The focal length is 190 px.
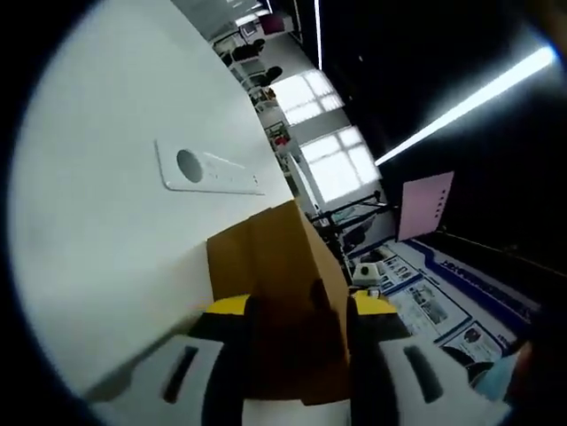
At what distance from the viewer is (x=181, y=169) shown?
0.691ft

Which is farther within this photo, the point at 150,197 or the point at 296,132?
the point at 296,132

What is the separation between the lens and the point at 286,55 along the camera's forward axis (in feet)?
14.991

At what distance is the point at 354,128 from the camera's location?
16.108 feet

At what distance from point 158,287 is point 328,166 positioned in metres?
5.328

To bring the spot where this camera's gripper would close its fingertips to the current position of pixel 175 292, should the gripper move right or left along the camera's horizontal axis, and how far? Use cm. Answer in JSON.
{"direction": "left", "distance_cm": 10.8}

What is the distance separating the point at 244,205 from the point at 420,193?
2.742ft

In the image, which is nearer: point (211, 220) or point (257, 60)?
point (211, 220)

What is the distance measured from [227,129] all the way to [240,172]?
0.134 meters

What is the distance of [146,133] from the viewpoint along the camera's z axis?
0.156 metres

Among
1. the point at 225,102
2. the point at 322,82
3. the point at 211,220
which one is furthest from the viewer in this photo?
the point at 322,82

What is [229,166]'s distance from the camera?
363 mm

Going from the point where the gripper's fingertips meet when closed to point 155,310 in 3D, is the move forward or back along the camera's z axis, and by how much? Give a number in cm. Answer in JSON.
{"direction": "back", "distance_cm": 2.1}

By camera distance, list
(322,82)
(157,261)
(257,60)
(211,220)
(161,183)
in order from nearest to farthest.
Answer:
(157,261) → (161,183) → (211,220) → (257,60) → (322,82)

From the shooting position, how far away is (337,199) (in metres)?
5.221

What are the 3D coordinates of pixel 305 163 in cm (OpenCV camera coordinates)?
(26.3, -143.1, 514.1)

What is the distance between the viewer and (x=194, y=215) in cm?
20.8

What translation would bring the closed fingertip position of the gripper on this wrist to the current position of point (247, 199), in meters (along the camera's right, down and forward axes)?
(-0.101, -0.083, 0.267)

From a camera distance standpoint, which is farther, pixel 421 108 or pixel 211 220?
pixel 421 108

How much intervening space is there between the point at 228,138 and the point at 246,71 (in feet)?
9.136

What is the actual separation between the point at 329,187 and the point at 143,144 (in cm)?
523.1

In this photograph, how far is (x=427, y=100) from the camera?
1.905 metres

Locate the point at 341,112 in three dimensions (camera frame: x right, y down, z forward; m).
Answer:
(1.360, -3.047, 4.872)

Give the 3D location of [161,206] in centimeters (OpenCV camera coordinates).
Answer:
(-14.0, -0.9, 15.9)

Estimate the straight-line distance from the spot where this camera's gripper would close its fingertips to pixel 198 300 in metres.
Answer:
0.108

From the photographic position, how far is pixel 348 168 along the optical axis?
509.2 centimetres

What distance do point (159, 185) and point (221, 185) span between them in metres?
0.145
